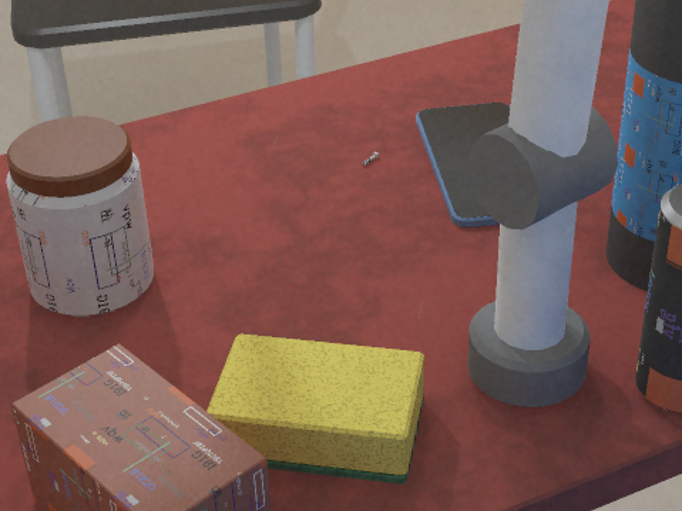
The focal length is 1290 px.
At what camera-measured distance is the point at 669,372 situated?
0.735 m

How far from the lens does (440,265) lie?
0.878m

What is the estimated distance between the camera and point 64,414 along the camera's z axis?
2.164 feet

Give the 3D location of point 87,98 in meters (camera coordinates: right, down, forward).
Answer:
(-0.502, -0.310, 2.554)

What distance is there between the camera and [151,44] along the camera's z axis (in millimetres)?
2737

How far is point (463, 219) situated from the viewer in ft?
2.980

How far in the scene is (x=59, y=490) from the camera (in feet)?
2.199

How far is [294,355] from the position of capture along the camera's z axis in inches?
29.50

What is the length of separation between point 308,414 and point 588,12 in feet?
0.859

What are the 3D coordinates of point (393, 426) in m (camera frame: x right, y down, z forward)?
(0.029, 0.093, 0.699)

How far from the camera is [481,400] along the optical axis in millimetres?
768

